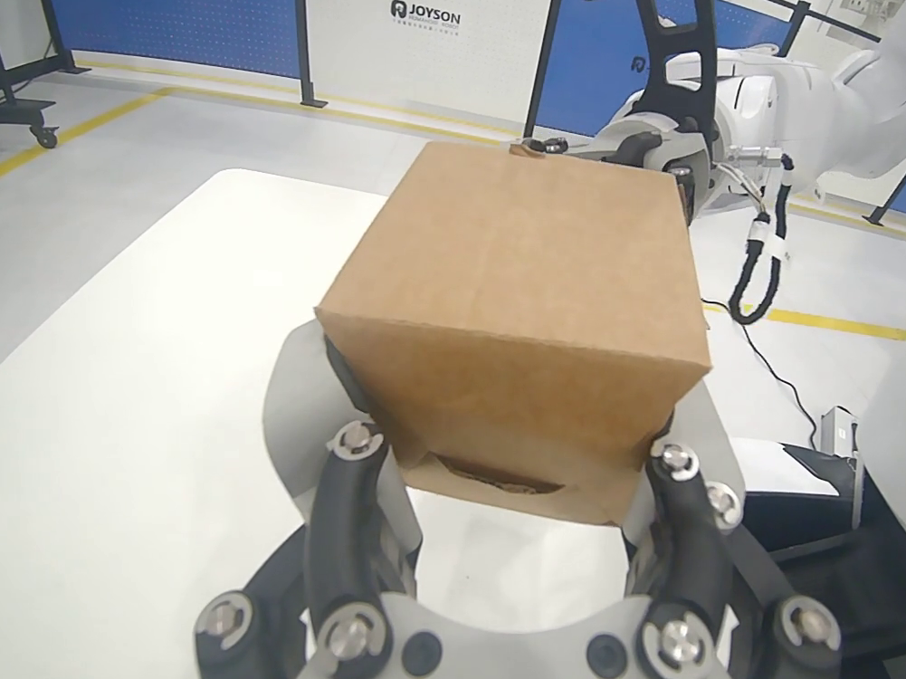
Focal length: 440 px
the depth at the carton? Report lengths in cm. Digits only.

8.7

the carton, width
Report lengths in cm. Digits only.

7.6

